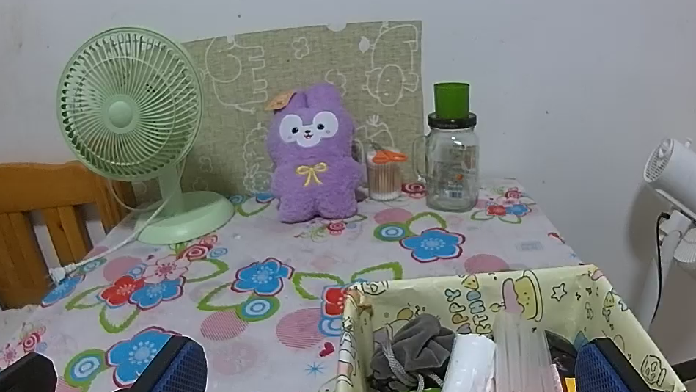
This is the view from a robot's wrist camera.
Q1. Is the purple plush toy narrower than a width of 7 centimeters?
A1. no

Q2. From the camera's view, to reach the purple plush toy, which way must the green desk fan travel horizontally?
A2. right

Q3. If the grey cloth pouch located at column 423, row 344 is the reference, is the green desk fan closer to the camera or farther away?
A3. farther

